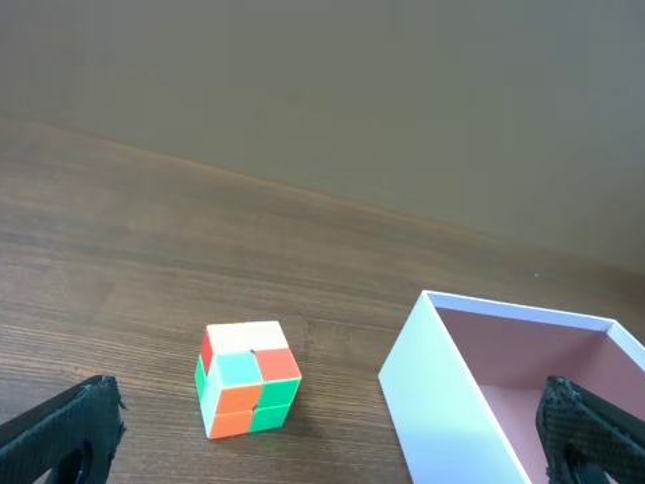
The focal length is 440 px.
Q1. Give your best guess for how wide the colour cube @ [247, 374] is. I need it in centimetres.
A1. Around 6.6 cm across.

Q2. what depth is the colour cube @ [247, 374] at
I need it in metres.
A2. The colour cube @ [247, 374] sits about 0.252 m away.

